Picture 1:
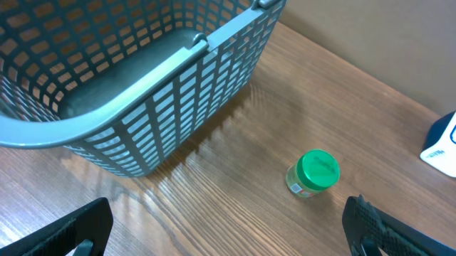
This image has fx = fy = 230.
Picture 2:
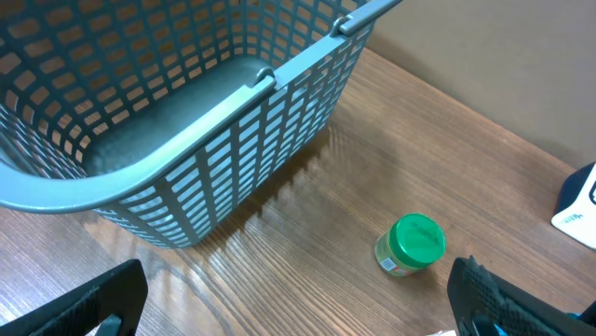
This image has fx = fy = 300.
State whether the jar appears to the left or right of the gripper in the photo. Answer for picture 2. right
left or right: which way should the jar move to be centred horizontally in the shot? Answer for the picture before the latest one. left
